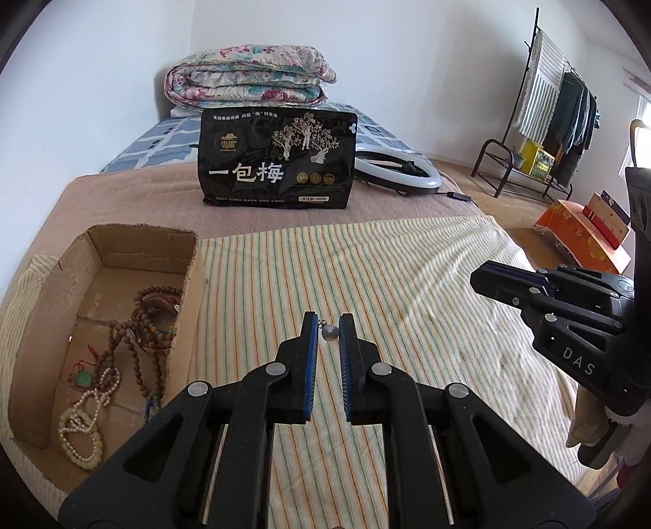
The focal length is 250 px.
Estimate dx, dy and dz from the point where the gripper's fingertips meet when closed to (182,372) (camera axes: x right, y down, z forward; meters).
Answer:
(-0.108, 0.052, 0.021)

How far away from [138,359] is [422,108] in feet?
6.455

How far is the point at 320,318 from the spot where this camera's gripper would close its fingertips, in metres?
0.116

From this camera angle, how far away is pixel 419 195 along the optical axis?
48.5 cm

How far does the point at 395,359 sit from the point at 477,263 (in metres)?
0.234

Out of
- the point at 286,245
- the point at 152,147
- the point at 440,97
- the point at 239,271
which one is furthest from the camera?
the point at 440,97

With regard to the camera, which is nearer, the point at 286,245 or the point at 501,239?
the point at 286,245

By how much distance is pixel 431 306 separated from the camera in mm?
273

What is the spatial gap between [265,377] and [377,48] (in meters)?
1.761

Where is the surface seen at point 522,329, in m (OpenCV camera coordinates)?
(0.274, 0.102, 0.261)

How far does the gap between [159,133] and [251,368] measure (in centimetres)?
89.5

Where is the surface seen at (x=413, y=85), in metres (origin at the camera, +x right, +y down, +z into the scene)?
(0.600, -1.178, 1.361)

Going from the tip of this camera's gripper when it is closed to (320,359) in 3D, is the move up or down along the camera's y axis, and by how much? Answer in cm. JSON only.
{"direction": "down", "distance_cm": 5.7}

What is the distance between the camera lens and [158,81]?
679mm

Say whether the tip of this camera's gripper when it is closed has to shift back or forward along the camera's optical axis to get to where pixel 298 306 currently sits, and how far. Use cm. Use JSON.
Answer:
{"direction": "forward", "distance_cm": 11.9}

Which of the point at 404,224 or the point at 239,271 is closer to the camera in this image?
the point at 239,271

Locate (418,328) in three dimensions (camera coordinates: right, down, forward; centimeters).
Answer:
(9.9, 7.8, 24.9)

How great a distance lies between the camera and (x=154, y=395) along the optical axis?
5.77 inches

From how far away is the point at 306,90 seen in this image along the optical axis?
36.55 inches

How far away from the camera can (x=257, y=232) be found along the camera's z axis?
1.069 feet

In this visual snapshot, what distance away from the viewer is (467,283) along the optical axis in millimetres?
311

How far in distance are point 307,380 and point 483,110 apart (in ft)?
7.574

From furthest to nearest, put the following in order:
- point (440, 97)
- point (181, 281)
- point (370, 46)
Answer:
point (440, 97)
point (370, 46)
point (181, 281)

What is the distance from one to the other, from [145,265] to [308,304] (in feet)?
0.634

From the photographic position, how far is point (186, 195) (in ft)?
1.213

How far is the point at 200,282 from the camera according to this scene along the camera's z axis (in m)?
0.222

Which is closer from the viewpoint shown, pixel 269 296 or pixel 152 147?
pixel 269 296
